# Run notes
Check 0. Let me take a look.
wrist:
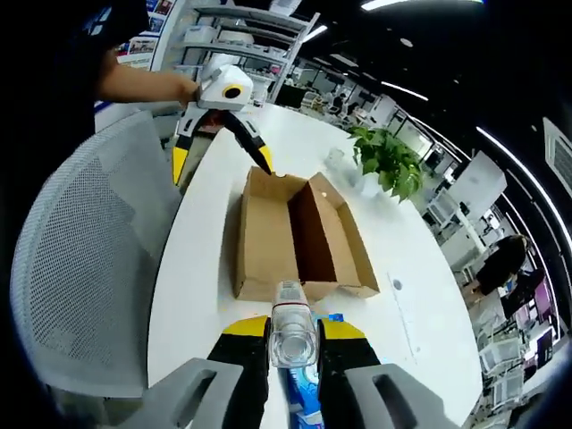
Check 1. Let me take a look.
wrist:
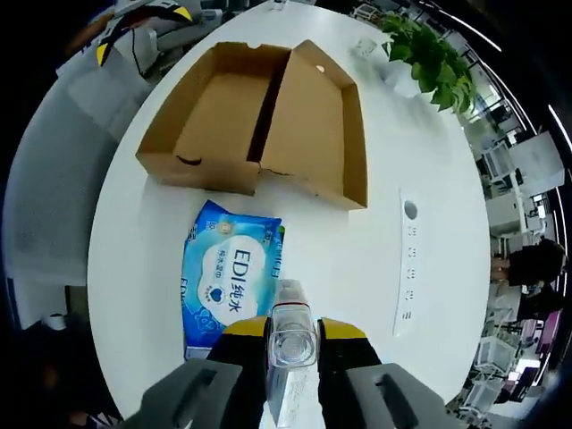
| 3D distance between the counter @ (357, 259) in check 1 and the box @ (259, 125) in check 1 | 0.276 m |
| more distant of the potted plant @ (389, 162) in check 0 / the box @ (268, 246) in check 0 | the potted plant |
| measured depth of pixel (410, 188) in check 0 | 0.635 m |
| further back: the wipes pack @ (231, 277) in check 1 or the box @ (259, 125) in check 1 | the box |
